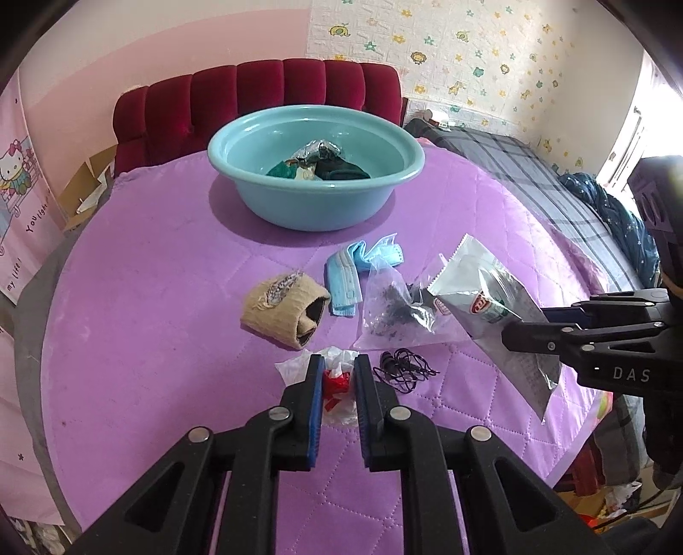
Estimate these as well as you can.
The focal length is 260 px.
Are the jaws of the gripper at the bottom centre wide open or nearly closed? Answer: Nearly closed
Now determine: the red headboard at (256, 98) or the tan knitted roll at (284, 311), which is farther from the camera? Answer: the red headboard
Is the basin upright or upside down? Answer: Upright
Give me the depth of the spot at (494, 104). Answer: ~116.7 cm
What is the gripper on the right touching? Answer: It is holding a silver foil packet.
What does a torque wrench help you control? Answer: It helps you control how tightly a bolt or nut is fastened.
